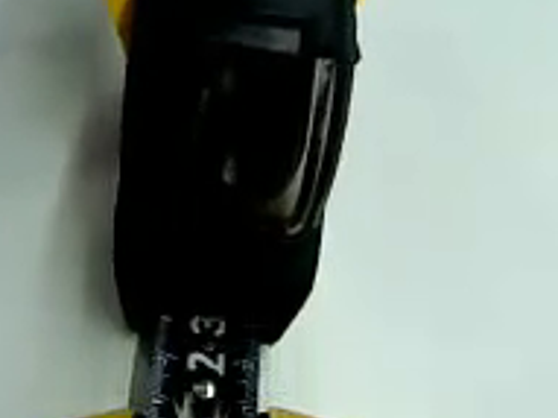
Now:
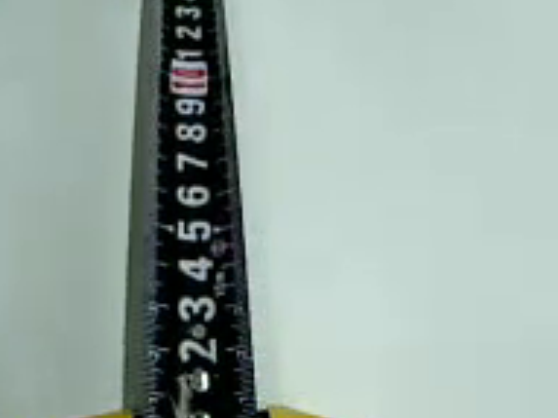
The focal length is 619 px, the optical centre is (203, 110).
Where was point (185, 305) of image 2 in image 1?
moved
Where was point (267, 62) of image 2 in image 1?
out of view
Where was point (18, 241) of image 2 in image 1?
out of view
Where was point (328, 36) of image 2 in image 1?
out of view
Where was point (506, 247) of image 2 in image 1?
out of view
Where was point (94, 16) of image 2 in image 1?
out of view
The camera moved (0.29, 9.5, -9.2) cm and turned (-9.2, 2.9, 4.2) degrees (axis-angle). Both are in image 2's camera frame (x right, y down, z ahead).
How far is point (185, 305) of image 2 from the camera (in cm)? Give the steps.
Same point in image 1: it moved, so can't triangulate
Depth by eye: about 12.7 cm
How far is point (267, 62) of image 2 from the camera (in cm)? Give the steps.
Same point in image 1: out of view, so can't triangulate
Depth by eye: about 20.9 cm
